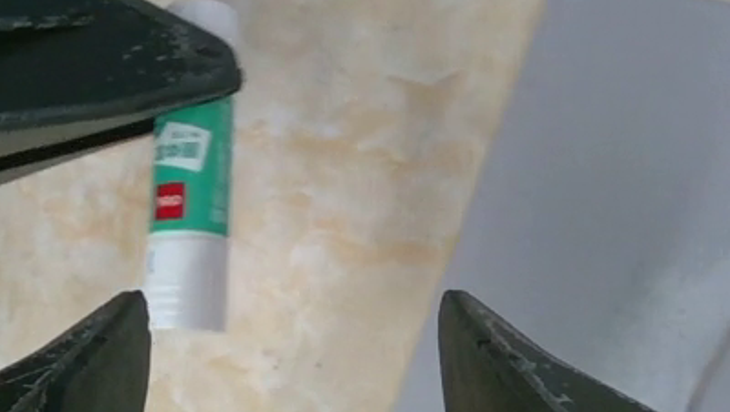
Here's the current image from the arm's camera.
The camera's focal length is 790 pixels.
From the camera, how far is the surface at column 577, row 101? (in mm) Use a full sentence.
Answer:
The camera's distance to the surface at column 577, row 101 comes out to 253mm.
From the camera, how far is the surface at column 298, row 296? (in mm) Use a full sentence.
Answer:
The camera's distance to the surface at column 298, row 296 comes out to 292mm.
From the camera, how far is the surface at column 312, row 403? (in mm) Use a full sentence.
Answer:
The camera's distance to the surface at column 312, row 403 comes out to 284mm.
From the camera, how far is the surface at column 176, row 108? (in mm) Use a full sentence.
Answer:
The camera's distance to the surface at column 176, row 108 comes out to 181mm.
